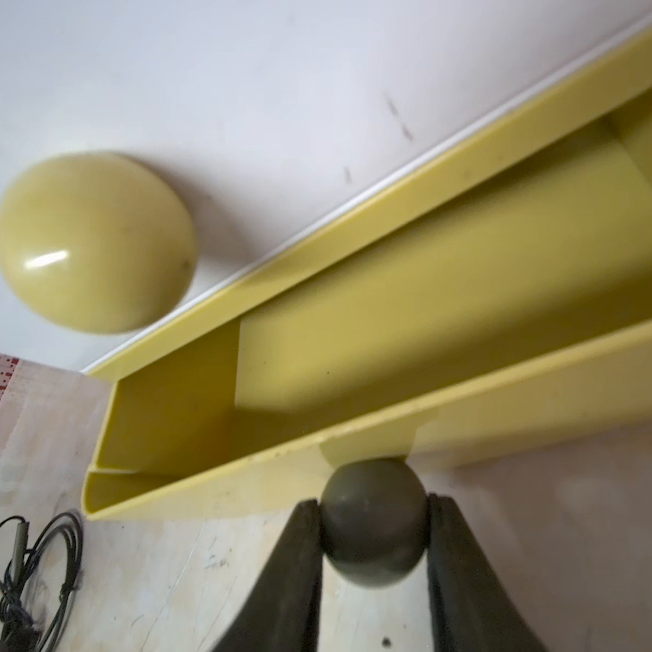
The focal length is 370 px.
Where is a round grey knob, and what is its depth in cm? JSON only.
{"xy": [373, 499], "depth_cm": 8.7}
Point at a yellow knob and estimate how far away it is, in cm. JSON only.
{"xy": [94, 227], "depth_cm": 5.7}
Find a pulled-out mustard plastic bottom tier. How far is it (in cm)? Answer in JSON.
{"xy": [648, 223], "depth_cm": 11.1}
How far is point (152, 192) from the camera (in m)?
0.064
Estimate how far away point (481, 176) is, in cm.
7.4
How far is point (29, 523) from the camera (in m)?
0.269
